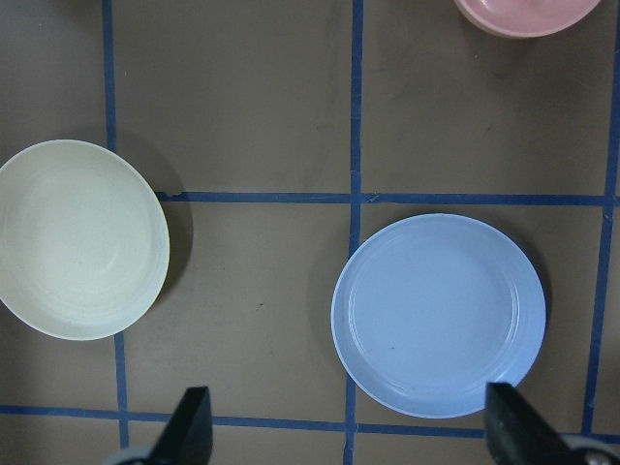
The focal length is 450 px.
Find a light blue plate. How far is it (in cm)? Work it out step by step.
Position in the image: (438, 304)
Edges: (351, 374), (524, 254)
Span in the image = sqrt((524 - 351)**2 + (374 - 254)**2) = 211 px
True span ~ 20.1 cm
Depth = focal length * true span / span in the image = 450 * 20.1 / 211 = 42.9 cm
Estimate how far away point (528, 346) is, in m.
0.43
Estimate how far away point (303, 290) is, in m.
0.46
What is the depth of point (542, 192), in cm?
42.9
